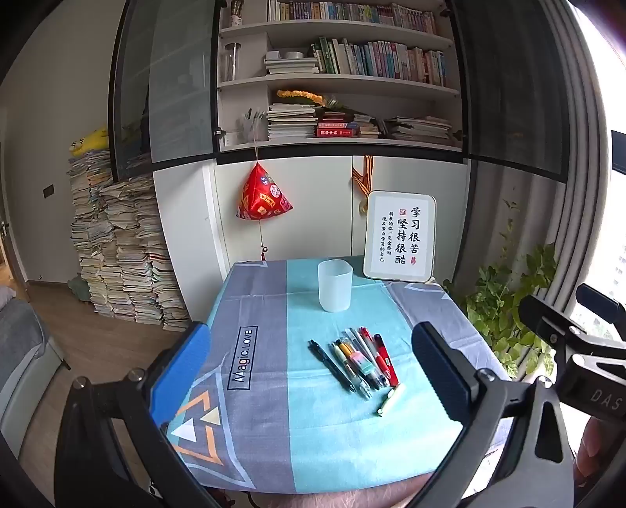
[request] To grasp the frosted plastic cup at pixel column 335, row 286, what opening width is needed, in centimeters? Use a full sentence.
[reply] The span of the frosted plastic cup at pixel column 335, row 286 from edge to edge is 7.2 centimeters.
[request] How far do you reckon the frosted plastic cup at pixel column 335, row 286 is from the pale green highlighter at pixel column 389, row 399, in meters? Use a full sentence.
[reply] From the frosted plastic cup at pixel column 335, row 286 to the pale green highlighter at pixel column 389, row 399 it is 0.254 meters.
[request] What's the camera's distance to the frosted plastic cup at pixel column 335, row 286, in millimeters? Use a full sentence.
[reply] The frosted plastic cup at pixel column 335, row 286 sits 493 millimeters from the camera.
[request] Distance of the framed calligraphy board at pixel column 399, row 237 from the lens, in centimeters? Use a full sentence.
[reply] The framed calligraphy board at pixel column 399, row 237 sits 61.8 centimeters from the camera.
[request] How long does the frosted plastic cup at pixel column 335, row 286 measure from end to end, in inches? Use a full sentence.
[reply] The span of the frosted plastic cup at pixel column 335, row 286 along its longest direction is 4.7 inches.
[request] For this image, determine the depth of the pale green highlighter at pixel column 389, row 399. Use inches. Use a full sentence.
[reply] From where the picture was taken, the pale green highlighter at pixel column 389, row 399 is about 12.0 inches away.
